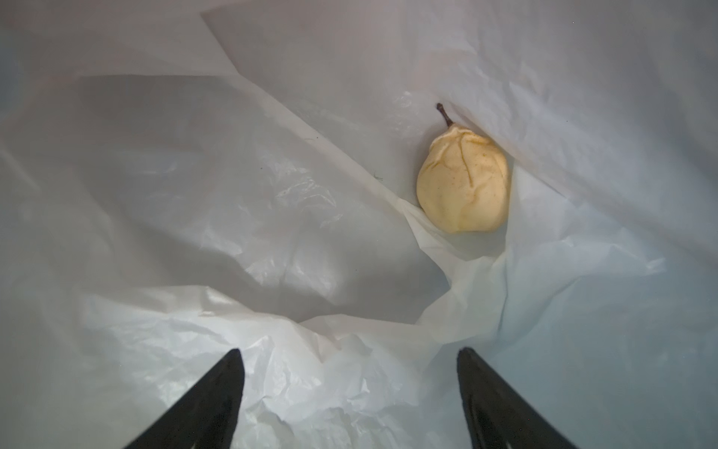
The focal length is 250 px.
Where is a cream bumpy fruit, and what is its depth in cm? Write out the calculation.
Pixel: (462, 181)
Edges: (424, 162), (509, 185)
Size in pixels = sqrt((509 - 424)^2 + (185 - 162)^2) = 88 px
Actual size ≈ 6.8 cm
Depth = focal length * actual size / size in pixels = 250 * 6.8 / 88 = 19.3 cm
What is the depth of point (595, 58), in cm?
30.3
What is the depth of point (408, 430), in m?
0.226
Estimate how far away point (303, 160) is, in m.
0.206
